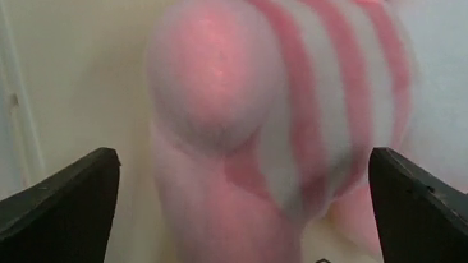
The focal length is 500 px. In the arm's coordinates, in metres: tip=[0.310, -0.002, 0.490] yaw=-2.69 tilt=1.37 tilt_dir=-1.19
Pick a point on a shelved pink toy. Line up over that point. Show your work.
Shelved pink toy: pixel (358, 74)
Spot straight below the gripper: (243, 158)
Error right in the picture ≈ 0.027 m
Error up in the picture ≈ 0.022 m
Picture right, in the arm's axes = (cos(yaw), sin(yaw)) = (cos(-2.69), sin(-2.69)) = (-0.900, -0.436)
Picture up, in the arm's axes = (-sin(yaw), cos(yaw)) = (0.436, -0.900)
Move = error right · picture right + error up · picture up = 0.027 · (-0.900, -0.436) + 0.022 · (0.436, -0.900) = (-0.015, -0.032) m
Goal = tip + move = (0.310, -0.002) + (-0.015, -0.032) = (0.295, -0.034) m
Distance to move = √((-0.015)² + (-0.032)²) = 0.035 m
Lined up already (within 0.02 m)? 0.035 ≥ 0.02, so no
